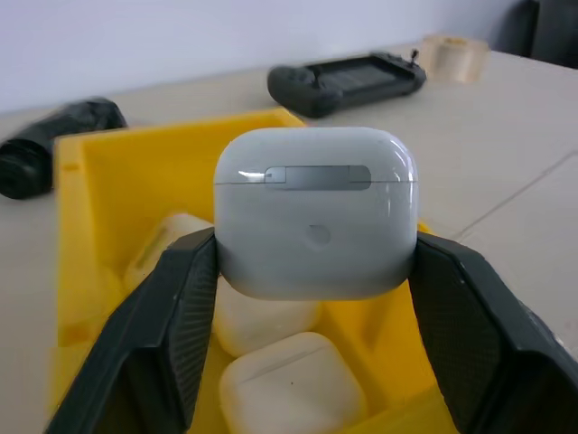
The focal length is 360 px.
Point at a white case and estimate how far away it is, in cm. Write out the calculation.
Position in the image: (316, 212)
Edges: (214, 213), (417, 213)
Apparent size = 417 - 214 = 203 px
Real size ≈ 5.1 cm
Distance from the camera = focal length * real size / apparent size = 360 * 5.1 / 203 = 9.0 cm
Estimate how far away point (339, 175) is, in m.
0.087
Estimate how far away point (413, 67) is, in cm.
58.6
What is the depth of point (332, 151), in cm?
8.8
